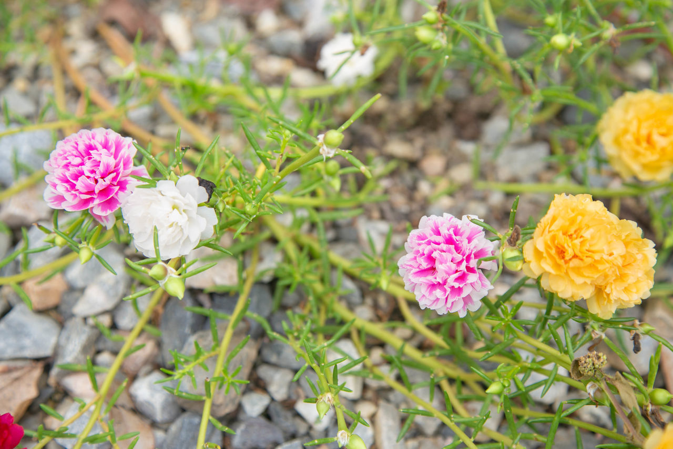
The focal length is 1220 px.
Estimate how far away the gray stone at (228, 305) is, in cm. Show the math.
Edges: (211, 307), (272, 307)
Actual size ≈ 2.6 cm
Size in pixels = 272 − 211 = 61 px
Distance = focal length × actual size ÷ size in pixels = 1220 × 2.6 ÷ 61 = 52.0 cm
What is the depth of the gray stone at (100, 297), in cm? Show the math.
Edges: (125, 272), (80, 316)
Actual size ≈ 2.7 cm
Size in pixels = √((125 − 80)² + (316 − 272)²) = 63 px
Distance = focal length × actual size ÷ size in pixels = 1220 × 2.7 ÷ 63 = 52.3 cm
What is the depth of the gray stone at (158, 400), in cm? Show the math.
Edges: (143, 376), (165, 423)
Actual size ≈ 2.1 cm
Size in pixels = √((165 − 143)² + (423 − 376)²) = 52 px
Distance = focal length × actual size ÷ size in pixels = 1220 × 2.1 ÷ 52 = 49.3 cm
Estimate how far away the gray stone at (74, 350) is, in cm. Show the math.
Edges: (74, 316), (54, 385)
Actual size ≈ 2.9 cm
Size in pixels = √((74 − 54)² + (385 − 316)²) = 72 px
Distance = focal length × actual size ÷ size in pixels = 1220 × 2.9 ÷ 72 = 49.1 cm
